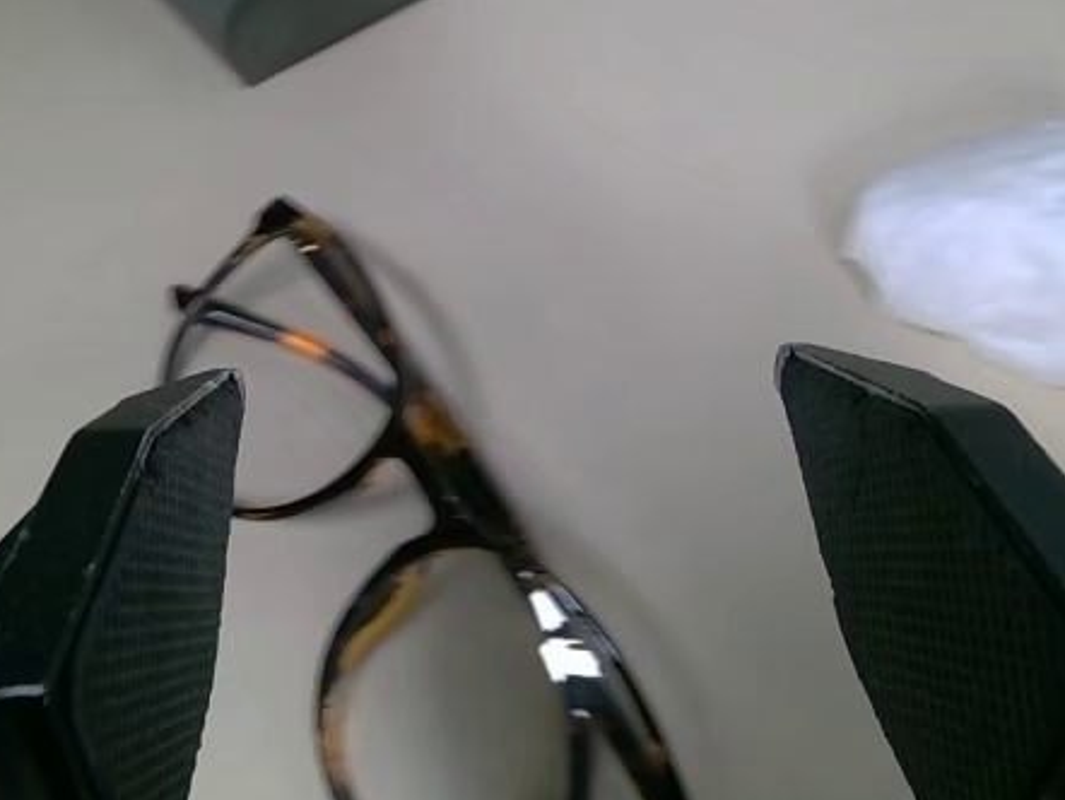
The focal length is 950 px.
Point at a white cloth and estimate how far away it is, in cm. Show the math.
Location: (1042, 244)
Edge pixels: (1022, 131), (1022, 369)
Size in the image = 369 - 131 = 238 px
Real size ≈ 4.5 cm
Depth = focal length · real size / size in the image = 950 · 4.5 / 238 = 18.0 cm
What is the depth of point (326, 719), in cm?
13.8
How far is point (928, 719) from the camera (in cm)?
7.3
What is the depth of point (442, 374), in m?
0.173
